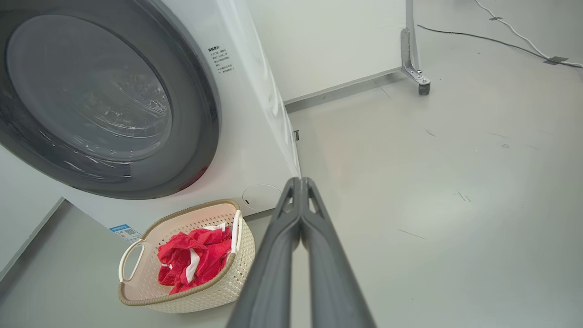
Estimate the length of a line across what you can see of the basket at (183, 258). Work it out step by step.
Real size ≈ 24.9 cm
Opposite edges: (171, 214), (197, 310)
Size in pixels = √((197 - 171)² + (310 - 214)²) = 99 px
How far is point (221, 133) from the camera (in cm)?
48.0
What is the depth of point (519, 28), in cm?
105.3
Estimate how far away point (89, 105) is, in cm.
45.2
